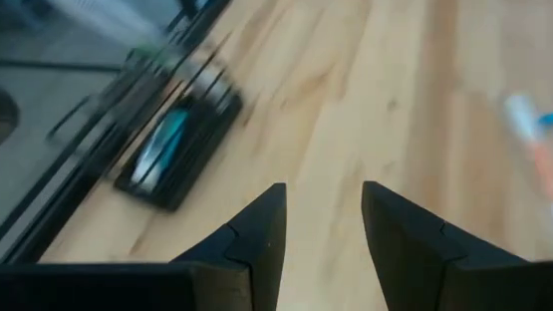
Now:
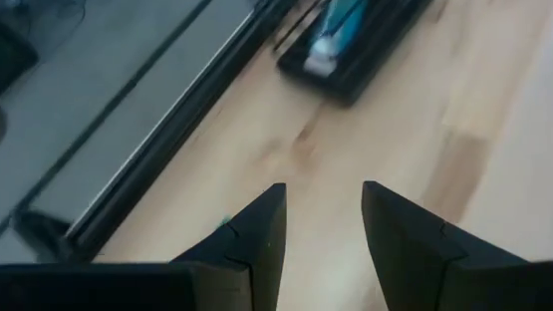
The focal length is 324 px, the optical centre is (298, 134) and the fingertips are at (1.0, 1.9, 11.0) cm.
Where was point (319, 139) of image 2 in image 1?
[150, 243]
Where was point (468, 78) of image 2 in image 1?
[263, 173]
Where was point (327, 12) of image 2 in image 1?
[153, 134]
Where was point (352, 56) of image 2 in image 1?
[175, 168]
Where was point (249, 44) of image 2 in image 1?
[83, 181]
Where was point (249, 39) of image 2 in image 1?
[82, 177]
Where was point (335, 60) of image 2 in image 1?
[164, 173]
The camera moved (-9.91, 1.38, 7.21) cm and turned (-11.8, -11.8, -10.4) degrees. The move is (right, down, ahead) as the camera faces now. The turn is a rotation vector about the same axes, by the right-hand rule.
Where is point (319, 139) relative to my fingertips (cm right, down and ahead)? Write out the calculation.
Match in image 1: (150, 243)
Lens distortion: small
Corrected for the turn = (150, 243) rotated by (11.8, 11.8, 10.4) degrees = (219, 148)
Parallax in x = 219 - 319 = -100 px
Pixels from centre = 219 - 298 = -79 px
Depth = (focal length · move right - pixels from centre · move ahead) / parallax = (324 · (-9.91) - (-79) · 7.21) / (-100) = (-3210.84 - (-569.59)) / (-100) = -2641.25 / (-100) = 26.4 cm
Right of the camera = (x - centre x) · depth / focal length = (319 - 298) · 26.4 / 324 = 1.7 cm
Down from the camera = (y - centre y) · depth / focal length = (139 - 134) · 26.4 / 324 = 0.4 cm
Offset = (right, down, depth) - fingertips = (1.7, 0.4, 26.4) - (1.0, 1.9, 11.0) = (0.7, -1.5, 15.4) cm
Between the fingers? no
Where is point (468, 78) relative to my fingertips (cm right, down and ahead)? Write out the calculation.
Match in image 1: (263, 173)
Lens distortion: small
Corrected for the turn = (263, 173) rotated by (11.8, 11.8, 10.4) degrees = (329, 105)
Parallax in x = 329 - 468 = -139 px
Pixels from centre = 329 - 298 = 31 px
Depth = (focal length · move right - pixels from centre · move ahead) / parallax = (324 · (-9.91) - 31 · 7.21) / (-139) = (-3210.84 - 223.51) / (-139) = -3434.35 / (-139) = 24.7 cm
Right of the camera = (x - centre x) · depth / focal length = (468 - 298) · 24.7 / 324 = 13.0 cm
Down from the camera = (y - centre y) · depth / focal length = (78 - 134) · 24.7 / 324 = -4.3 cm
Offset = (right, down, depth) - fingertips = (13.0, -4.3, 24.7) - (1.0, 1.9, 11.0) = (12.0, -6.2, 13.7) cm
Between the fingers? no
